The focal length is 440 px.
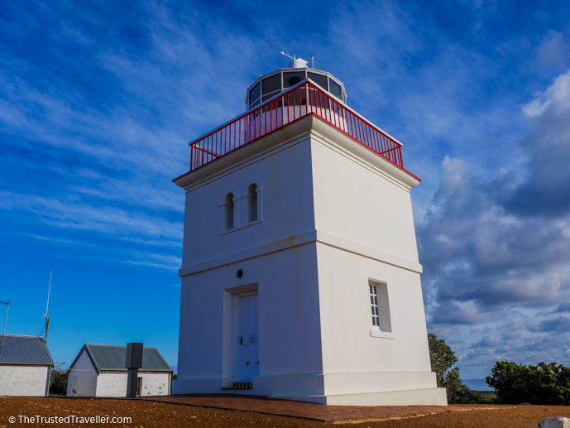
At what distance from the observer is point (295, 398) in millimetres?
8102

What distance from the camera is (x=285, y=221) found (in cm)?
982

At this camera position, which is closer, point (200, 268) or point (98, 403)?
point (98, 403)

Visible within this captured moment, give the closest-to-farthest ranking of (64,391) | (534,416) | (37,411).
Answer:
(37,411) → (534,416) → (64,391)

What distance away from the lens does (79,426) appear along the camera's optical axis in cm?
494

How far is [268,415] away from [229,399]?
2072 millimetres

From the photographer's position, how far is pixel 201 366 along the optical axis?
426 inches

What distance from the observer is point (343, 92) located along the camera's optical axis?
46.6ft

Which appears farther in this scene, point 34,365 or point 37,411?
point 34,365

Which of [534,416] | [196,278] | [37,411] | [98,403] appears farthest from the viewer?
[196,278]

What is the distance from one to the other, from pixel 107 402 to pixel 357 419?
4.05m

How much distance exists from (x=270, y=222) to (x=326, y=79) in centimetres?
573

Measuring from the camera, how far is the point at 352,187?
1074 centimetres

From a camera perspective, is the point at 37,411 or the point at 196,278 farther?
the point at 196,278

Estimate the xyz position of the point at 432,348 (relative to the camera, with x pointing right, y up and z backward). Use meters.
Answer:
(5.81, -5.32, -17.25)

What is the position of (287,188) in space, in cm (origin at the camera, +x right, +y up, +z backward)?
(6, 59, -1002)

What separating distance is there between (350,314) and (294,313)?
4.06 feet

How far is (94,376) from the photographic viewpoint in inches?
1172

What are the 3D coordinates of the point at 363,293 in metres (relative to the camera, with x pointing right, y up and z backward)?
(1.78, -1.80, -9.93)

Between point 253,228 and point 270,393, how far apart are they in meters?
3.74

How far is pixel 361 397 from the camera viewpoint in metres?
8.39

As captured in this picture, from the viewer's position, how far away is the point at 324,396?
7.71 m

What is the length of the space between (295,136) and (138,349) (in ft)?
20.8
